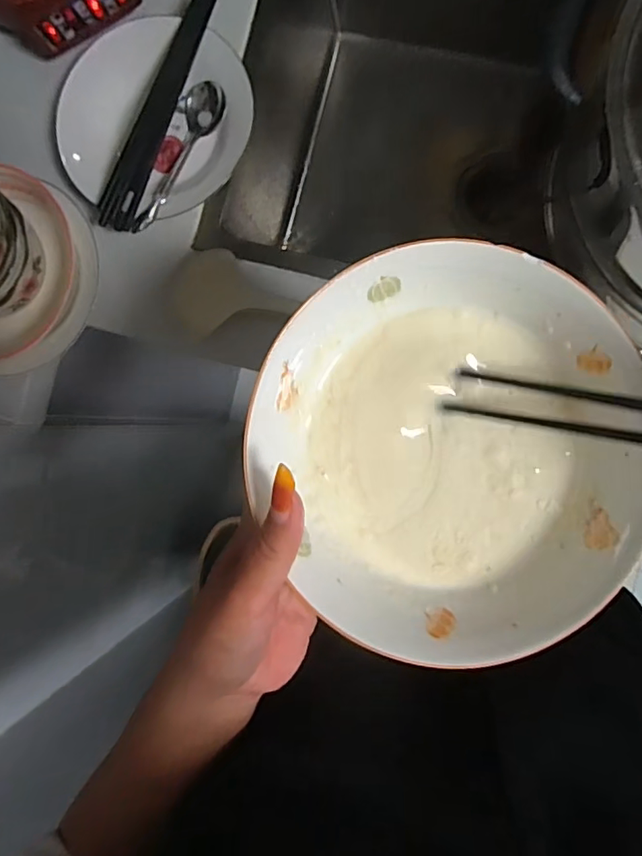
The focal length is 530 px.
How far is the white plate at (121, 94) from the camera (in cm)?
54.0
